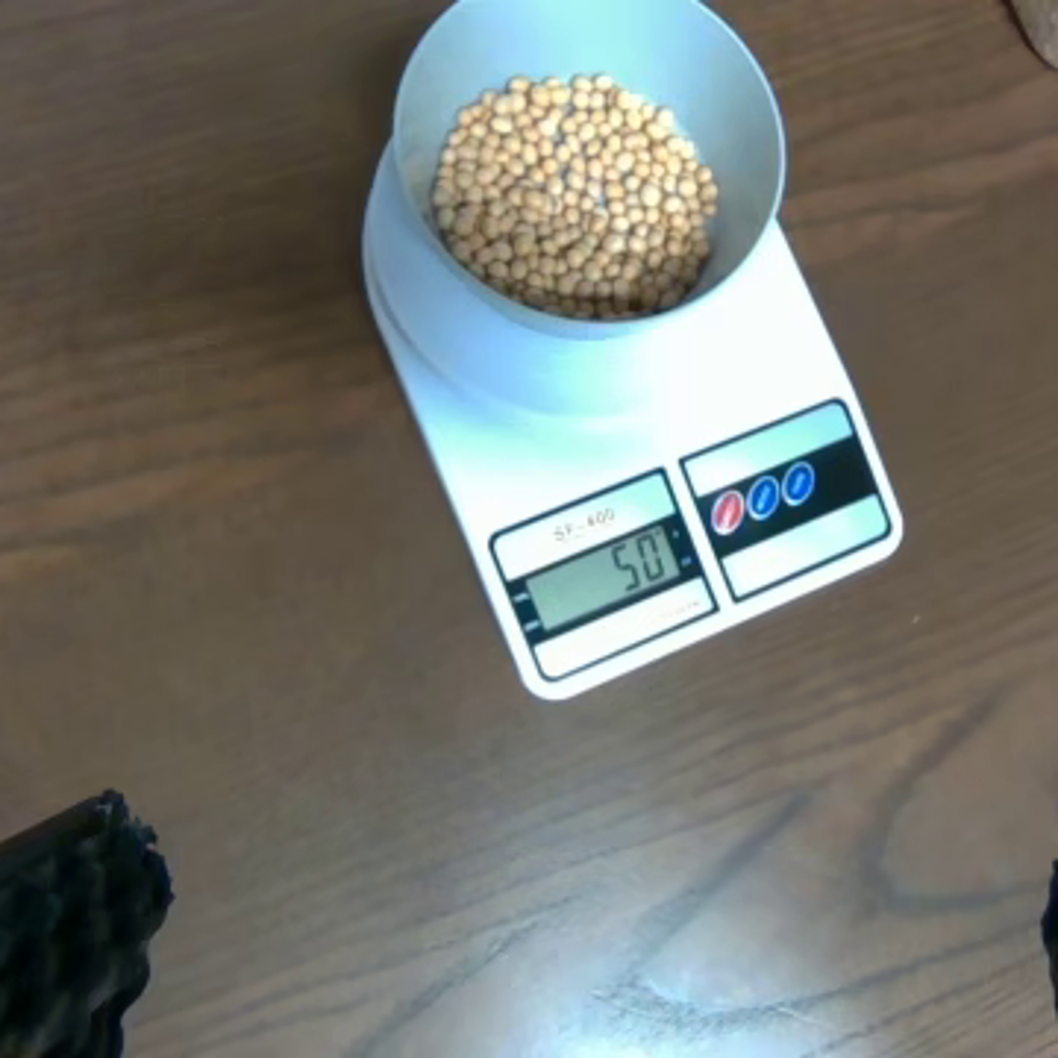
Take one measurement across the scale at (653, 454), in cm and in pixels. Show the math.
Actual size ≈ 15.0 cm
Edges: (407, 392), (784, 241)
Size in the image = √((784 − 407)² + (392 − 241)²) = 406 px
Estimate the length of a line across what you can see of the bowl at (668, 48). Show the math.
Actual size ≈ 11.8 cm
Edges: (398, 170), (783, 170)
Size in the image = 783 − 398 = 385 px
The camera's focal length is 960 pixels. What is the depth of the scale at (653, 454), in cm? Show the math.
Depth = focal length × actual size ÷ size in the image = 960 × 15.0 ÷ 406 = 35.5 cm
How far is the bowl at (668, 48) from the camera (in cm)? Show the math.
Depth = focal length × actual size ÷ size in the image = 960 × 11.8 ÷ 385 = 29.4 cm
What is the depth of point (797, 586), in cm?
34.8
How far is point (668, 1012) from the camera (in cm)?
33.4
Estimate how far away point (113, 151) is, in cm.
34.9
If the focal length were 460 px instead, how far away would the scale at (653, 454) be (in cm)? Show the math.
Depth = focal length × actual size ÷ size in the image = 460 × 15.0 ÷ 406 = 17.0 cm
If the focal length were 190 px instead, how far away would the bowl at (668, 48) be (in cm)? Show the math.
Depth = focal length × actual size ÷ size in the image = 190 × 11.8 ÷ 385 = 5.8 cm
